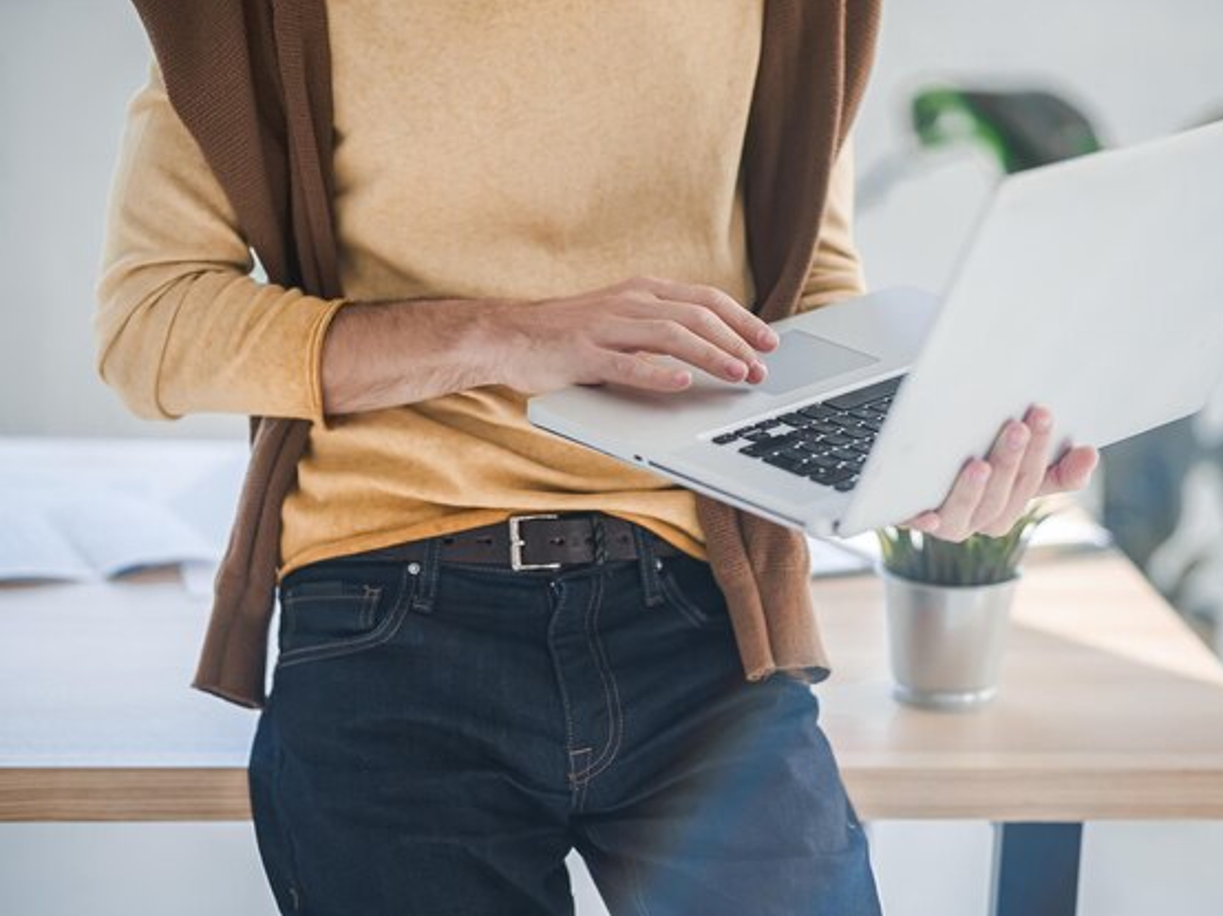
camera range to the sweater cuff at (316,365):
1.6 m
the white plant pot at (945,641) or the silver laptop at (998,338) farther away:
The white plant pot
the laptop keyboard at (820,435) depth:
1.6 m
